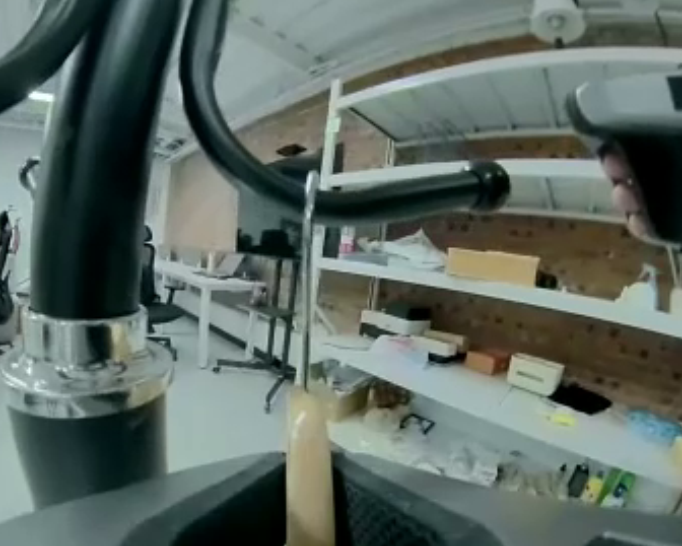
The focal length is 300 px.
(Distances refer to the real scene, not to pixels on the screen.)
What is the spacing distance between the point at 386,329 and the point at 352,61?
6.646ft

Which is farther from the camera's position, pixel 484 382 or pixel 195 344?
pixel 195 344

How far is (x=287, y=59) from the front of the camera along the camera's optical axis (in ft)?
7.662

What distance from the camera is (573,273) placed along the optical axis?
4.490 feet

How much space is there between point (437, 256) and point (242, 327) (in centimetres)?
220.9

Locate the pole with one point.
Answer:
(90, 260)

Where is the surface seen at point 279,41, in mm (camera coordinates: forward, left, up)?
(2258, 456, 1963)

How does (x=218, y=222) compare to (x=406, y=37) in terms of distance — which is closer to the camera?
(x=406, y=37)

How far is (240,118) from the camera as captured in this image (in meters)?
3.316

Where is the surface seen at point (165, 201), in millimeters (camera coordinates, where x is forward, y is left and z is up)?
(4782, 3010, 1311)

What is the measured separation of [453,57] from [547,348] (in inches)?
73.17

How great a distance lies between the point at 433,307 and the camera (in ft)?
6.003

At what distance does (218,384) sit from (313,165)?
172.8cm

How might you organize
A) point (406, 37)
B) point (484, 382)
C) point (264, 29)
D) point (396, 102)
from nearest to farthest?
point (484, 382) < point (396, 102) < point (406, 37) < point (264, 29)

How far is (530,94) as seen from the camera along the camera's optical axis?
117.1 cm

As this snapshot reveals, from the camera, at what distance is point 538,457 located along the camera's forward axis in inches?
52.07

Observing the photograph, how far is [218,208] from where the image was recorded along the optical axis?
354.9cm

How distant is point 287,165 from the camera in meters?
2.123
